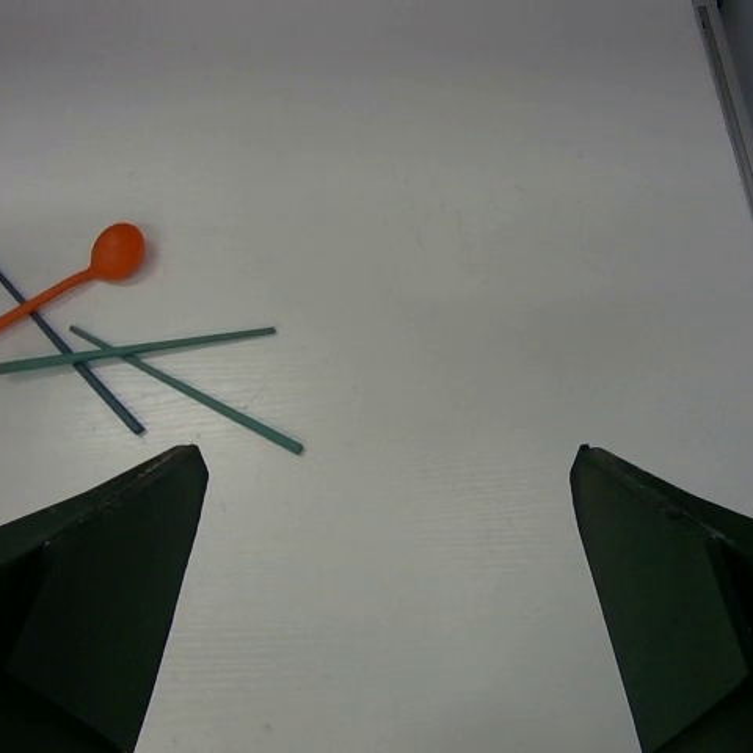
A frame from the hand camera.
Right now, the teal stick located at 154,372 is 31.5 cm from the gripper tips.
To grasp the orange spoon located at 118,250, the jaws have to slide left.
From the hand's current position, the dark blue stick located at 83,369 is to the left.
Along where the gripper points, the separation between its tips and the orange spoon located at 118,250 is 26.5 cm.
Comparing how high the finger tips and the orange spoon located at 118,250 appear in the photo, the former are lower.
